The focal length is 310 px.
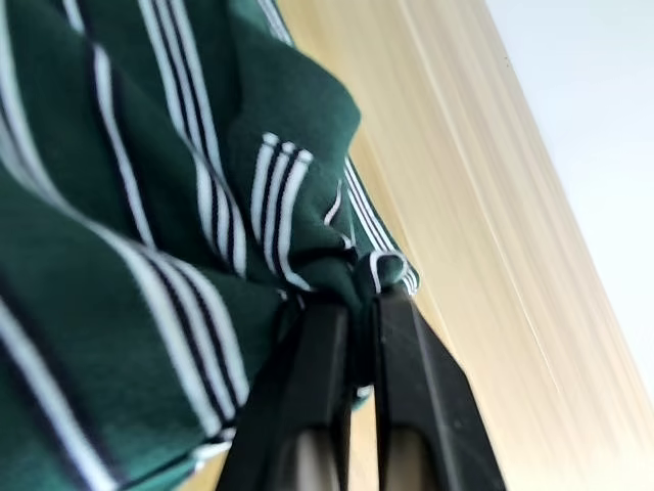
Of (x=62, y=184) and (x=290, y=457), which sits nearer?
(x=290, y=457)

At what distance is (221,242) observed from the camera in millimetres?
89

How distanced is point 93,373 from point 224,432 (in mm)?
33

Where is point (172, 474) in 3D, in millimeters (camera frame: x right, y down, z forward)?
(-38, 51, 74)

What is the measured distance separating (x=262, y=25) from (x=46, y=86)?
8.2 centimetres

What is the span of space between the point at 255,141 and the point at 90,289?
0.06 metres

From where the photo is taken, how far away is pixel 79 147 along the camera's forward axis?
3.52 inches

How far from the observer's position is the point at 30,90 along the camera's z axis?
0.281ft

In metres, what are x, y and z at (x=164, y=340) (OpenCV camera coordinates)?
(-0.038, 0.018, 0.071)

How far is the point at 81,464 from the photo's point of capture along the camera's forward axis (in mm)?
70

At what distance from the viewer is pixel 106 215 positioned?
87 millimetres

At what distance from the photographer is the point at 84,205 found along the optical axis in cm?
8.6

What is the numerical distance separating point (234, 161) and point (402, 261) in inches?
2.33

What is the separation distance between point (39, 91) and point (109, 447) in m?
0.10

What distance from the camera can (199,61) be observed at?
115mm

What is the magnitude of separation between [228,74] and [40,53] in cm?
5.5

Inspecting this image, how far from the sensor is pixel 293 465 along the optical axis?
0.05 m

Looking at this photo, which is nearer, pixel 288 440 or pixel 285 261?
pixel 288 440

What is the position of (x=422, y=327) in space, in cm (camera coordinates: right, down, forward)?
(2.0, 1.5, 6.9)

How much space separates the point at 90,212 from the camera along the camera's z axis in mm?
86
